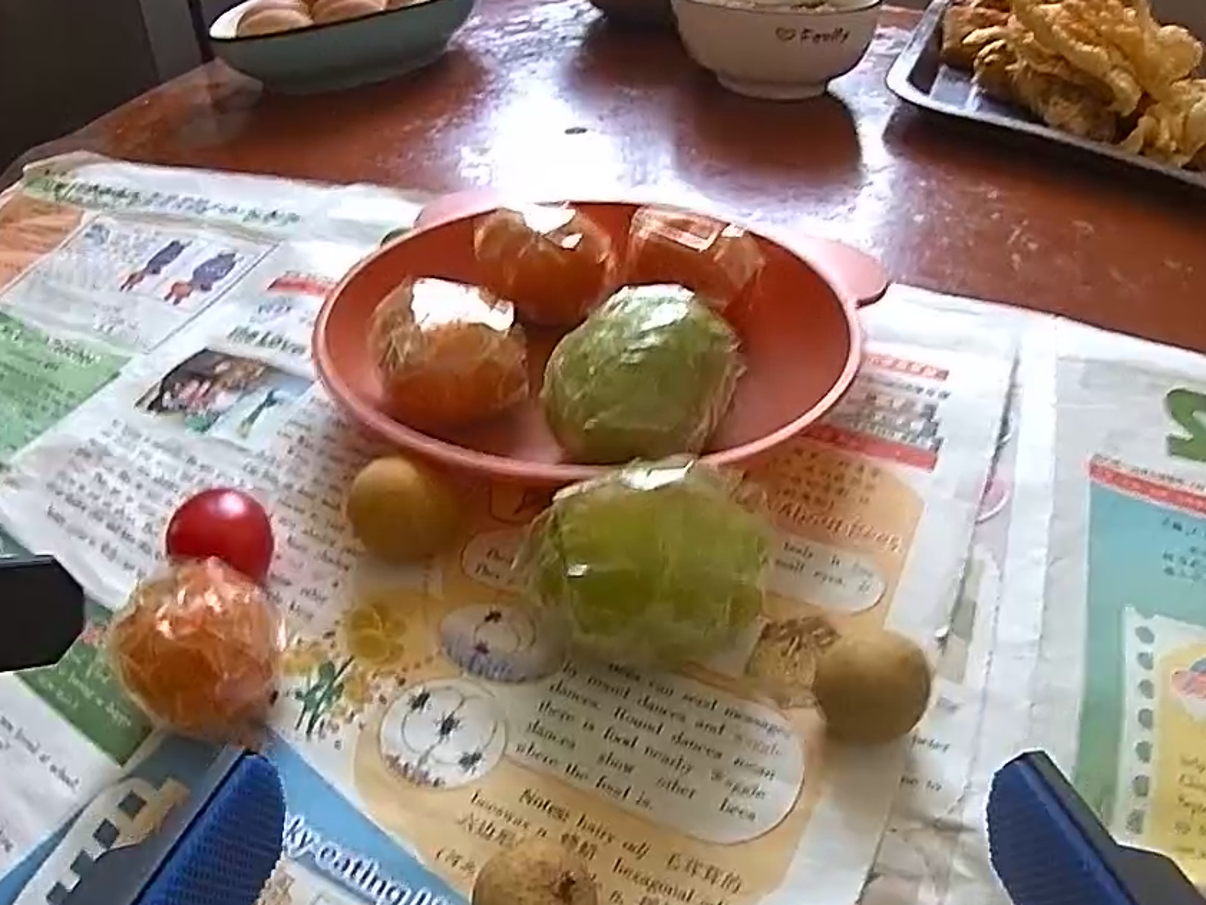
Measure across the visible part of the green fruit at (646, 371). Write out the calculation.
Real size ≈ 5.0 cm
Edges: (543, 385), (740, 360)
Size in the image = √((740 - 543)² + (385 - 360)²) = 199 px
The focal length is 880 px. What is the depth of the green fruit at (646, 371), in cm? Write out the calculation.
Distance = focal length × real size / size in the image = 880 × 5.0 / 199 = 22.1 cm
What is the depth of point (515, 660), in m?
0.195
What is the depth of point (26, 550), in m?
0.221
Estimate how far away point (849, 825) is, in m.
0.165
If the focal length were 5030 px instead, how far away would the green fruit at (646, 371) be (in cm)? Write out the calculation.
Distance = focal length × real size / size in the image = 5030 × 5.0 / 199 = 126.4 cm
